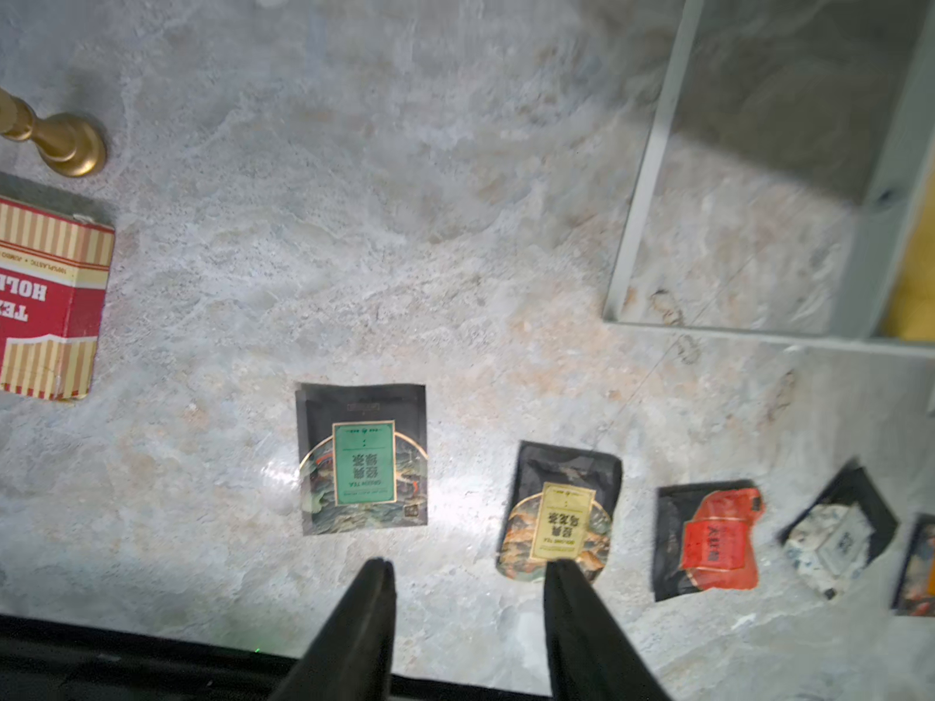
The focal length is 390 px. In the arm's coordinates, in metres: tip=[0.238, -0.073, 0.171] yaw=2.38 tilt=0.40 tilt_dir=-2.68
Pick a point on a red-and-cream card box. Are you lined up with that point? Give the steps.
Red-and-cream card box: at (13, 291)
Spot straight below the gripper: (434, 414)
Gap right in the image ≈ -0.212 m
Gap up in the image ≈ 0.073 m
Image right, in the arm's axes = (cos(yaw), sin(yaw)) = (cos(2.38), sin(2.38)) = (-0.724, 0.690)
Image up, in the arm's axes = (-sin(yaw), cos(yaw)) = (-0.690, -0.724)
Move = gap right × image right + gap up × image up = -0.212 × (-0.724, 0.690) + 0.073 × (-0.690, -0.724) = (0.103, -0.199) m
New position = tip + move = (0.238, -0.073) + (0.103, -0.199) = (0.341, -0.272) m
Length of the move = √(0.103² + (-0.199)²) = 0.224 m
Lined up (within 0.02 m)? 0.224 ≥ 0.02, so no
